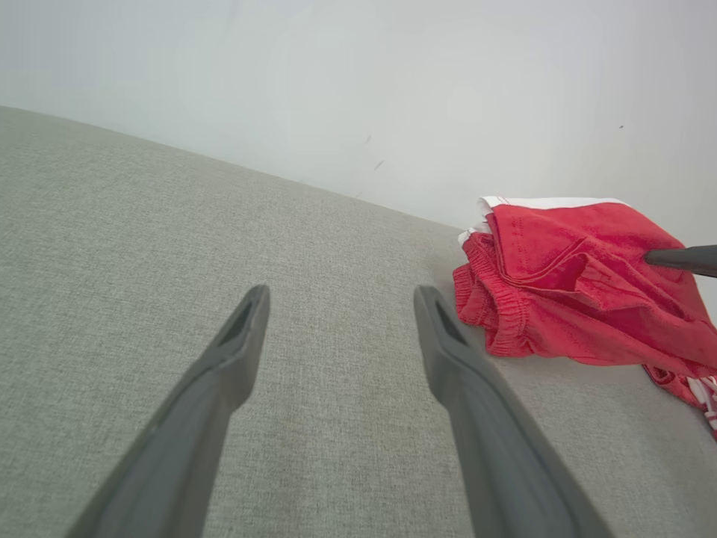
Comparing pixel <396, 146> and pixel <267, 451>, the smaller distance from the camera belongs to pixel <267, 451>.
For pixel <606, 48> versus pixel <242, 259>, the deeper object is pixel <606, 48>.
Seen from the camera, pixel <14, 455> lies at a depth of 130 millimeters.
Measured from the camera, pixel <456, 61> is 514 millimeters away.
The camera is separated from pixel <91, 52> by 430 millimeters.
